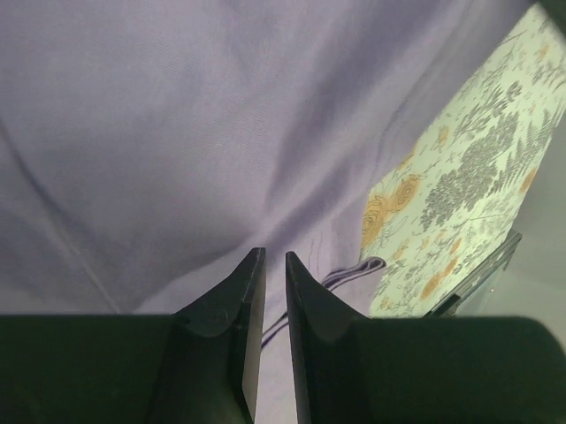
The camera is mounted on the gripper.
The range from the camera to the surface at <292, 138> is 15.3 cm.
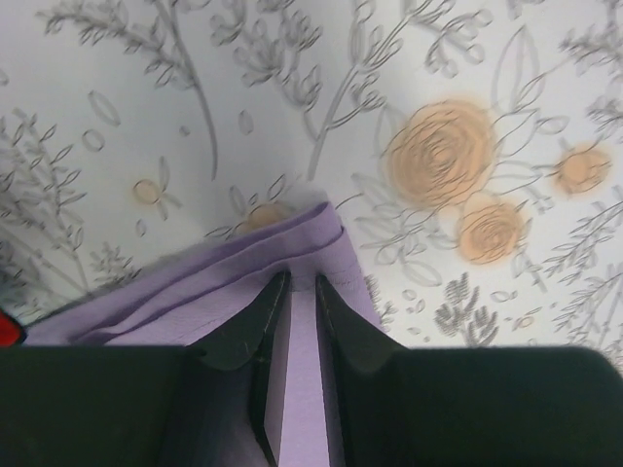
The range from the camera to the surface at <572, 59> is 12.2 cm.
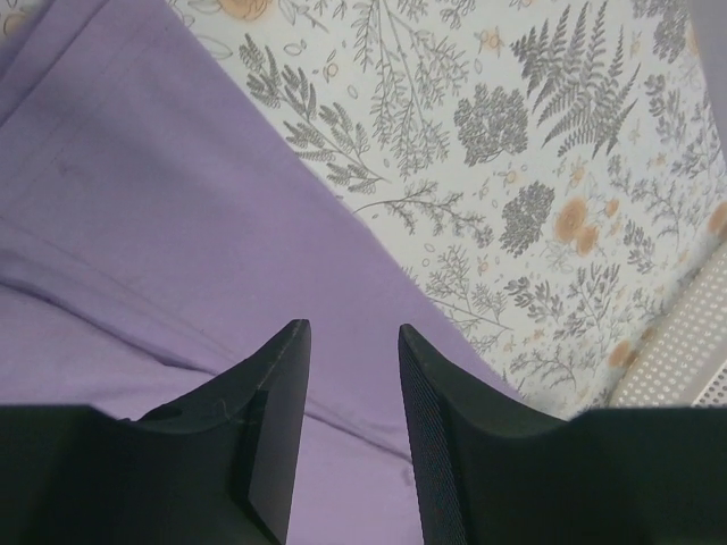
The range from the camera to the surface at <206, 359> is 26.4 cm.
